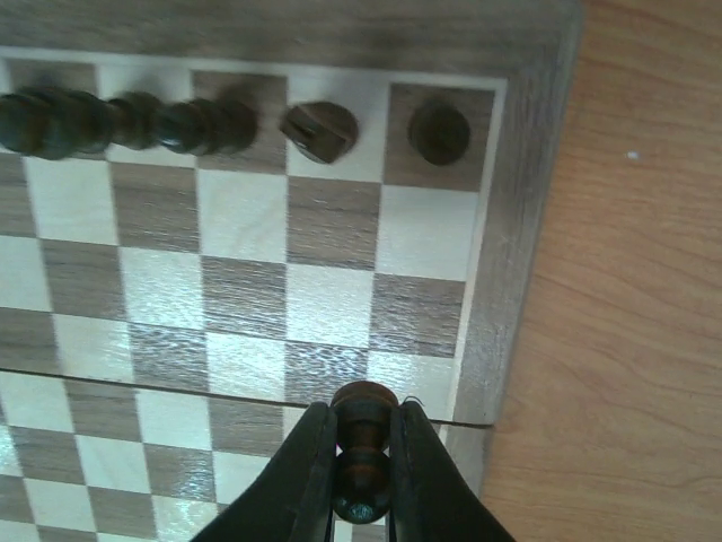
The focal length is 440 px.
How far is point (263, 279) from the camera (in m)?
0.156
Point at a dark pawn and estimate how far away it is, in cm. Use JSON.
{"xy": [201, 127], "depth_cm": 10.5}
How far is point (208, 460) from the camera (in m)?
0.187
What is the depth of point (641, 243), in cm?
16.4
